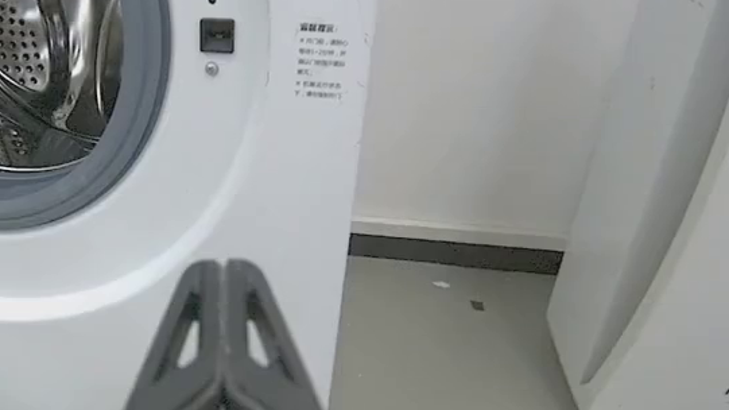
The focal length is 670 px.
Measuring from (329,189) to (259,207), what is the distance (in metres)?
0.051

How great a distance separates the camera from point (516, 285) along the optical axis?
1.085 metres

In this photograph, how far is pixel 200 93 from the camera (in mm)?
442

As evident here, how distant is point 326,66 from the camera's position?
0.417 metres

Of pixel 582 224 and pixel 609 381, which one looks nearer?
pixel 609 381

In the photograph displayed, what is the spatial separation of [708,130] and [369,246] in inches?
20.41

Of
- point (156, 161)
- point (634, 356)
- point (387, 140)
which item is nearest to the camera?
point (156, 161)

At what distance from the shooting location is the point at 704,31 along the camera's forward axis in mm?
624

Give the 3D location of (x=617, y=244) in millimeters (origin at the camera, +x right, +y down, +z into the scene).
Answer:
(259, 43, 767)

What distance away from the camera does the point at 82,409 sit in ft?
1.840

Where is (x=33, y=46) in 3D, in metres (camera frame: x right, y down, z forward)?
(-0.416, -0.206, 0.783)

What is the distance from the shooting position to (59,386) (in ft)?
1.796

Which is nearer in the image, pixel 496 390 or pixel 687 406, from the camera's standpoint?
pixel 687 406

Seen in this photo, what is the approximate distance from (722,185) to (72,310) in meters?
0.561

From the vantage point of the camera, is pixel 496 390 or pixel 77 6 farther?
pixel 496 390

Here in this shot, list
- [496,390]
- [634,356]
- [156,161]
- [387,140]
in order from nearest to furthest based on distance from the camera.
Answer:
1. [156,161]
2. [634,356]
3. [496,390]
4. [387,140]

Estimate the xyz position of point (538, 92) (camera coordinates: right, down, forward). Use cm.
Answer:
(22.4, -14.9, 96.5)

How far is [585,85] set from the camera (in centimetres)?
96.1

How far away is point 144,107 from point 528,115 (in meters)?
0.652

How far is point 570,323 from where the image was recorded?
88.2 centimetres

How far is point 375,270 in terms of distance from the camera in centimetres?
107.8

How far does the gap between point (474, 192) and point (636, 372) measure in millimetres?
361

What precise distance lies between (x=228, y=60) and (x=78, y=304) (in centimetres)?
24.2
